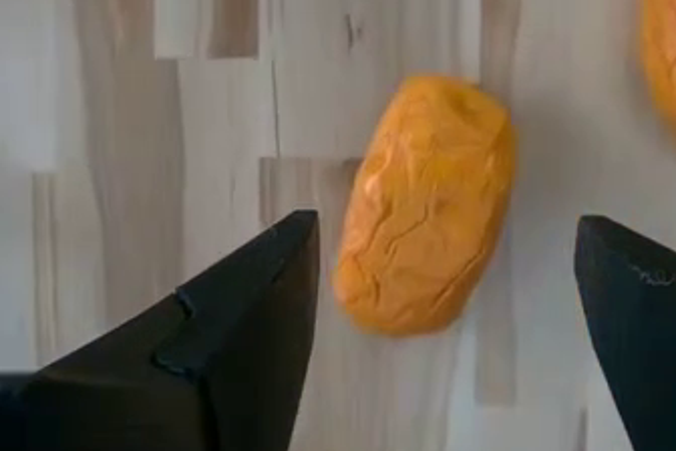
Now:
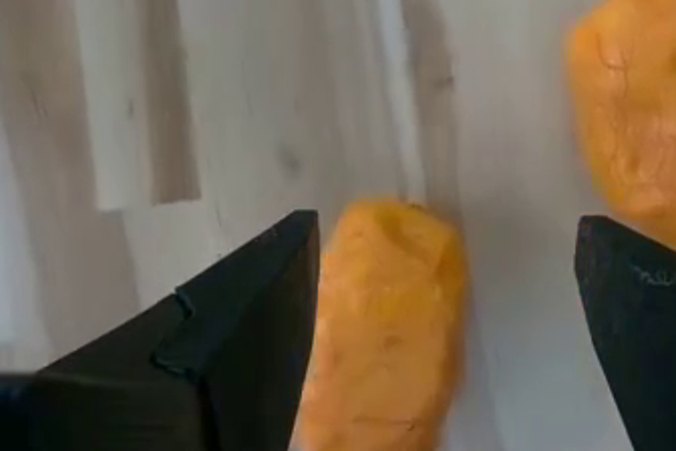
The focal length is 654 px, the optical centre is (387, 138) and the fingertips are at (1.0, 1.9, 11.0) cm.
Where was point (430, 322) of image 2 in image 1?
[481, 190]
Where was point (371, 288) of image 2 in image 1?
[428, 152]
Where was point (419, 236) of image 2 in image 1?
[478, 112]
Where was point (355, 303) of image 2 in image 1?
[410, 162]
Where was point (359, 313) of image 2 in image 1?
[413, 172]
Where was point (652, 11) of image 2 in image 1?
out of view
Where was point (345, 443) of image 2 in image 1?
[381, 293]
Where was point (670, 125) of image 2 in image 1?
out of view
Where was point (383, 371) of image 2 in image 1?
[429, 229]
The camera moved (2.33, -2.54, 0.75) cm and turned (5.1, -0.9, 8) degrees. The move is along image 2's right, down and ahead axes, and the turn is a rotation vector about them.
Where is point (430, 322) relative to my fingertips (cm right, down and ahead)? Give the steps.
Match in image 1: (481, 190)
Lens distortion: small
Without the rotation = (481, 190) rotated by (-5.1, 0.9, -8) degrees = (503, 235)
Disparity in y = 235 - 322 = -87 px
Pixels from centre = 235 - 138 = 97 px
Depth = (focal length * move down - pixels from centre * move ahead) / disparity = (654 * (-2.54) - 97 * 0.75) / (-87) = (-1661.16 - 72.75) / (-87) = -1733.91 / (-87) = 19.9 cm
Right of the camera = (x - centre x) * depth / focal length = (430 - 387) * 19.9 / 654 = 1.3 cm
Down from the camera = (y - centre y) * depth / focal length = (322 - 138) * 19.9 / 654 = 5.6 cm
Offset = (right, down, depth) - fingertips = (1.3, 5.6, 19.9) - (1.0, 1.9, 11.0) = (0.3, 3.7, 8.9) cm
Between the fingers? no
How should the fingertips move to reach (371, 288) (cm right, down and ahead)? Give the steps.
Match in image 1: (428, 152)
Lens distortion: small
Without the rotation = (428, 152) rotated by (-5.1, 0.9, -8) degrees = (444, 204)
Disparity in y = 204 - 288 = -84 px
Pixels from centre = 204 - 138 = 66 px
Depth = (focal length * move down - pixels from centre * move ahead) / disparity = (654 * (-2.54) - 66 * 0.75) / (-84) = (-1661.16 - 49.5) / (-84) = -1710.66 / (-84) = 20.4 cm
Right of the camera = (x - centre x) * depth / focal length = (371 - 387) * 20.4 / 654 = -0.5 cm
Down from the camera = (y - centre y) * depth / focal length = (288 - 138) * 20.4 / 654 = 4.7 cm
Offset = (right, down, depth) - fingertips = (-0.5, 4.7, 20.4) - (1.0, 1.9, 11.0) = (-1.5, 2.8, 9.4) cm
Between the fingers? no
